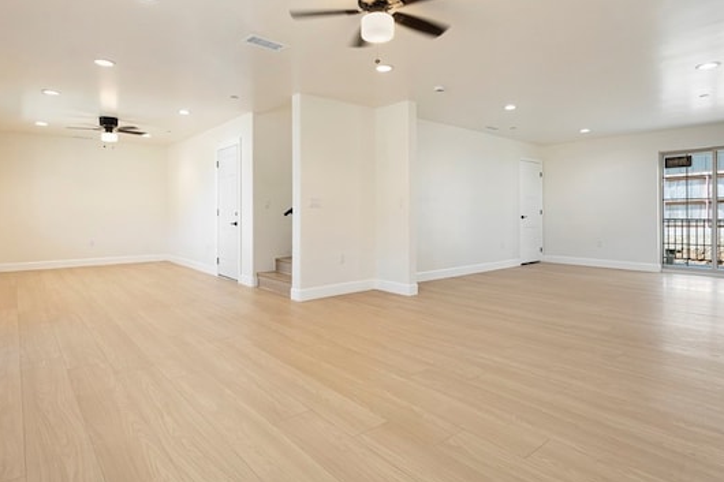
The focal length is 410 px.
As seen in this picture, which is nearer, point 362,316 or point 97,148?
point 362,316

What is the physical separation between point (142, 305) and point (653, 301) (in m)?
6.26

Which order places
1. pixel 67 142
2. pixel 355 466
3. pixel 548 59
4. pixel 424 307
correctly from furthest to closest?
pixel 67 142
pixel 424 307
pixel 548 59
pixel 355 466

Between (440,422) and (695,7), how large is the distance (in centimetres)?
346

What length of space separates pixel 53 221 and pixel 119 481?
8.19 metres

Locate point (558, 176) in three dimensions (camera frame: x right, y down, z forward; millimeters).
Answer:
(4272, -1407, 8888)

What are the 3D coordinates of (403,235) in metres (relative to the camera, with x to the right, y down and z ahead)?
(0.57, -0.08, 5.61)

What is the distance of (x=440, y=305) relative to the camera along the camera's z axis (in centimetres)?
503

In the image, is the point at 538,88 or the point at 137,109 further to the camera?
the point at 137,109

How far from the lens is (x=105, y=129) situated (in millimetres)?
6582

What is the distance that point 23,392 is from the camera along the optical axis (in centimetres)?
265

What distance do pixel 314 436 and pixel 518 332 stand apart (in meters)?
2.46

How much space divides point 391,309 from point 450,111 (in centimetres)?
321

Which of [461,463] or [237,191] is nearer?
[461,463]

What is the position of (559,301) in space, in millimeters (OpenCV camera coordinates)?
(2495, 752, 5225)

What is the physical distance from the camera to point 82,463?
190 cm

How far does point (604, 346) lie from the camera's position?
3.45 meters

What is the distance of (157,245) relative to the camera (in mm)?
9224

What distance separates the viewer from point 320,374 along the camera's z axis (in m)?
2.89

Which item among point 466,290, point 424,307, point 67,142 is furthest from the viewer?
point 67,142

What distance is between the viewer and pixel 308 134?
17.4ft

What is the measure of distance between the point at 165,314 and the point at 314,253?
186 centimetres

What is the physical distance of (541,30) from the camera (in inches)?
131
